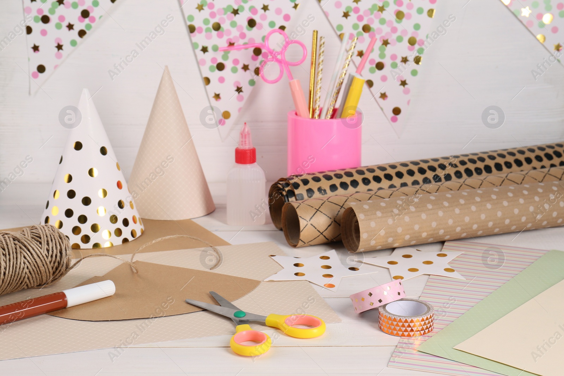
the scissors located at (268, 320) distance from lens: 27.7 inches
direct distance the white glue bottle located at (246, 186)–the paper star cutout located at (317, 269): 6.9 inches
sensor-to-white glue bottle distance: 37.3 inches
